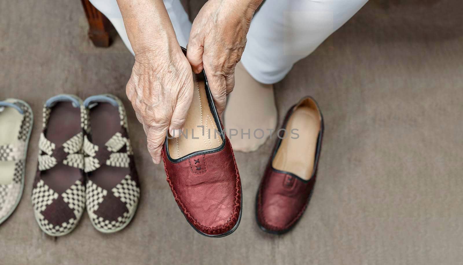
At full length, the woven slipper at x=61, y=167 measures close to 24cm.
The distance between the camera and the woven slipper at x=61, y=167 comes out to 62cm.
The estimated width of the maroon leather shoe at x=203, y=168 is 9cm.
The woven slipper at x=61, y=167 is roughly 7cm across.
